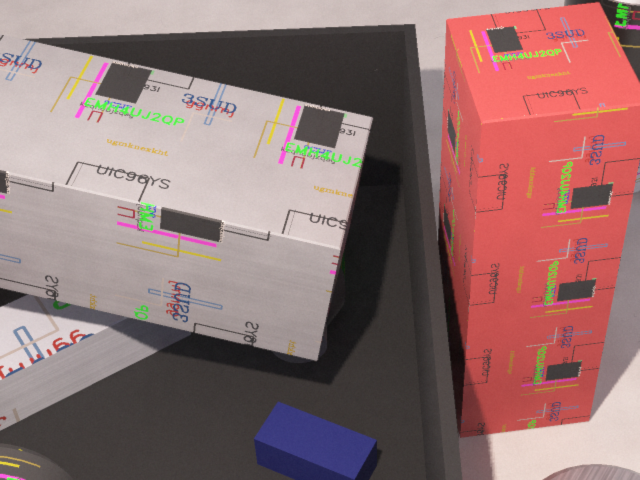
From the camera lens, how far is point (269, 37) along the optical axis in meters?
0.681

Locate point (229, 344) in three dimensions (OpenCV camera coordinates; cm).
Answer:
(-5.0, 5.8, 67.7)

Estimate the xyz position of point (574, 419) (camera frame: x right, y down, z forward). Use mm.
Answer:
(132, 93, 630)

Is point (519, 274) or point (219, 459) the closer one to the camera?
point (519, 274)

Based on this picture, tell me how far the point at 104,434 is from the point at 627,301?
30.0 centimetres

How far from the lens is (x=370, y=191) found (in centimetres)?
75.9

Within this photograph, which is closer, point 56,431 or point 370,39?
point 56,431

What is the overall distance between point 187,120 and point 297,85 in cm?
12.6

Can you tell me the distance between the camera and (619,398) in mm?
643

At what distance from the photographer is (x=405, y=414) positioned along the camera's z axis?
0.638 metres

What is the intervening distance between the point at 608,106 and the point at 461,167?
7.7 cm

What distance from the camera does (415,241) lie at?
2.087 ft

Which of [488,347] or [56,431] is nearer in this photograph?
[488,347]

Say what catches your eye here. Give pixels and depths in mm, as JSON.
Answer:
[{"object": "block", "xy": [313, 447], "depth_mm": 599}]

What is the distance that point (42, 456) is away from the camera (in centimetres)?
55.2

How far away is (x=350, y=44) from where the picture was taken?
0.685 metres

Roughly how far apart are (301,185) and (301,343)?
0.259ft

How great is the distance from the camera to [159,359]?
67.1 cm
